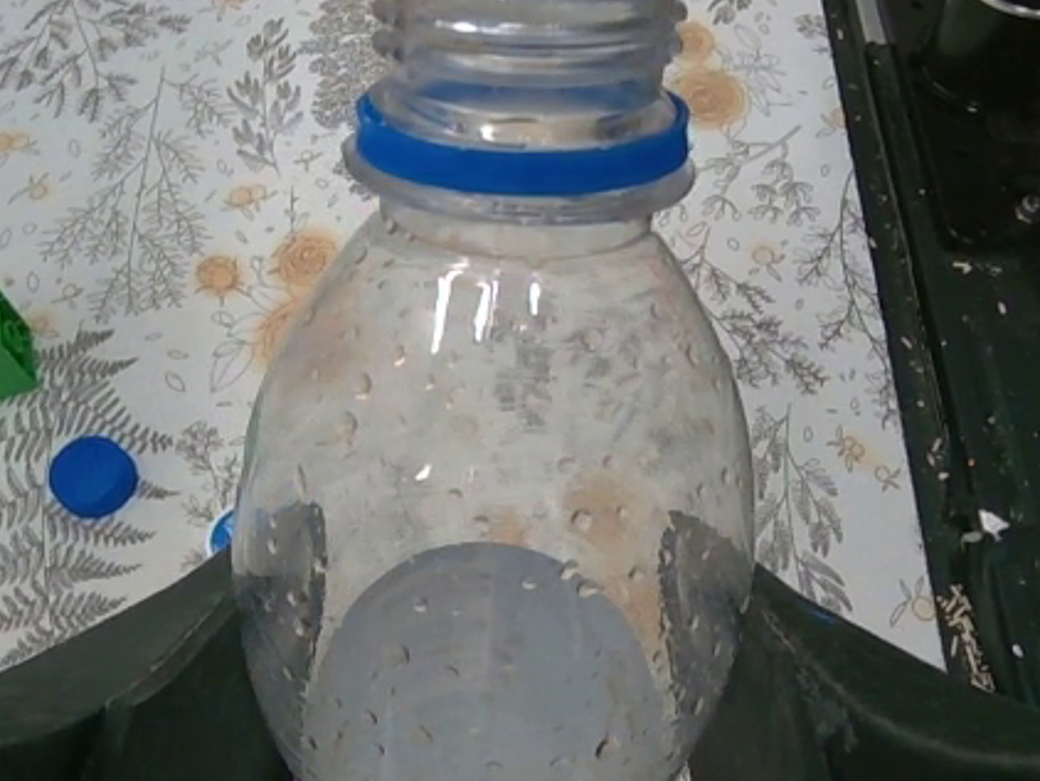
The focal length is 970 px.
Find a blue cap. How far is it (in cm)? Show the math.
Position in the image: (92, 476)
Edge pixels: (63, 449), (120, 506)
Span in the image = √((120 - 63)² + (506 - 449)²) = 81 px
Actual span ≈ 3.2 cm
Depth = focal length · actual span / span in the image = 970 · 3.2 / 81 = 38.3 cm
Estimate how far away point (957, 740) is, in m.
0.067
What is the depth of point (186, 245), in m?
0.428
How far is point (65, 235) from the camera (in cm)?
43.4
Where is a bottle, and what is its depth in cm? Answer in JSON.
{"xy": [491, 538], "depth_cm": 8.8}
